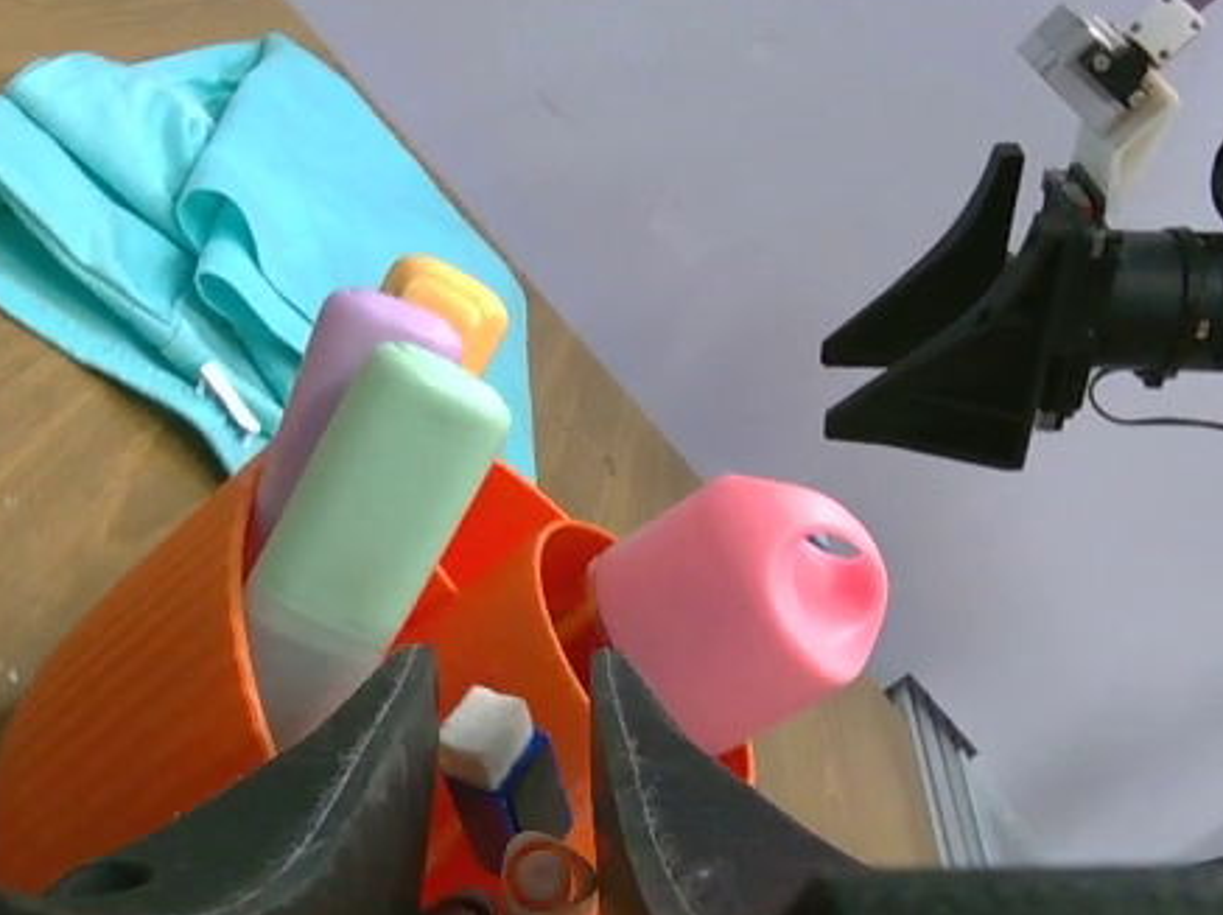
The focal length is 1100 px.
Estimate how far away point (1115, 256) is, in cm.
41.3
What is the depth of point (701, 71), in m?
0.670
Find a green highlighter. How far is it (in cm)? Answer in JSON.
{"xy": [418, 429], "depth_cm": 15.4}
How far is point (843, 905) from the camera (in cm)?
3.3
